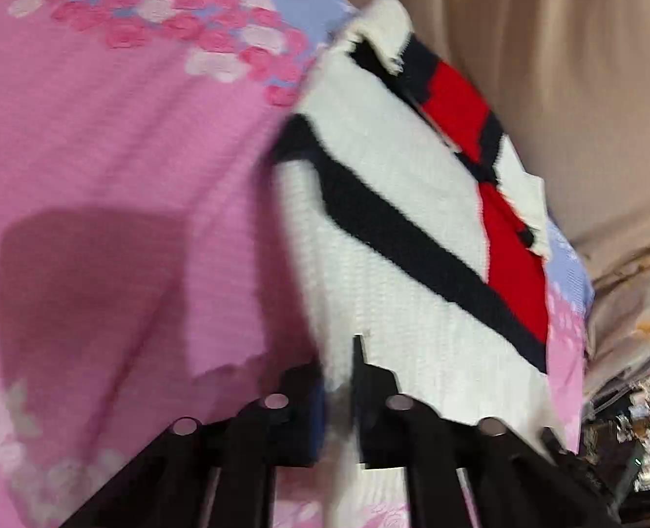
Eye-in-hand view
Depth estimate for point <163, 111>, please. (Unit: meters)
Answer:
The camera is 0.114 m from point <163, 111>.
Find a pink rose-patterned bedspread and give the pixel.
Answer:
<119, 167>
